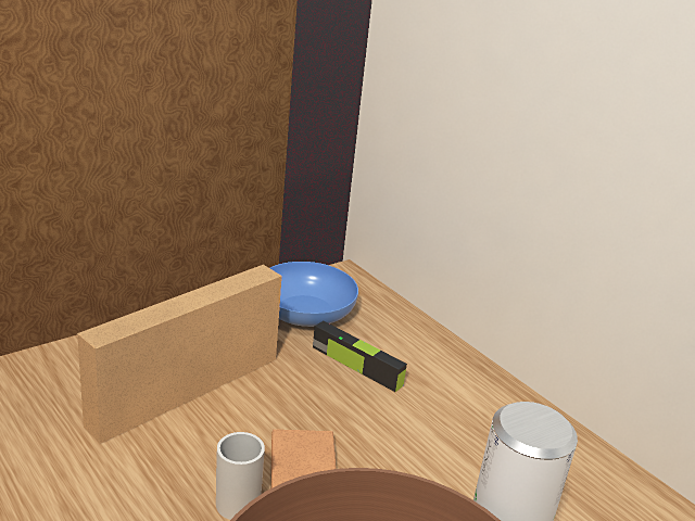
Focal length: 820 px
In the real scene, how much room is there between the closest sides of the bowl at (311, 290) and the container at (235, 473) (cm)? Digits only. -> 21
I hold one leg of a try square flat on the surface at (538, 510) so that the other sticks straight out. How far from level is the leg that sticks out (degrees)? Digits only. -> 0
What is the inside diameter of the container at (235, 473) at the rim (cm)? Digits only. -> 3
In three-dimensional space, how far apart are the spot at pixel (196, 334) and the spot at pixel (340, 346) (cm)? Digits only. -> 15
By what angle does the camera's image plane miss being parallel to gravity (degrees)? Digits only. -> 28
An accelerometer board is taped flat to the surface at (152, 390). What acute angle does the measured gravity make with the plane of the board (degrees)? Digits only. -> 0
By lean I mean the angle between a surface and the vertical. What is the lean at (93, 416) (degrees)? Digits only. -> 0
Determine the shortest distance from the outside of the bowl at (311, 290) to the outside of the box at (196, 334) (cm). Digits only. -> 3
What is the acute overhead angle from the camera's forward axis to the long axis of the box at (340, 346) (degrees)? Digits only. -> 56
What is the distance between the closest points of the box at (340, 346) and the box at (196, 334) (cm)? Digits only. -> 4
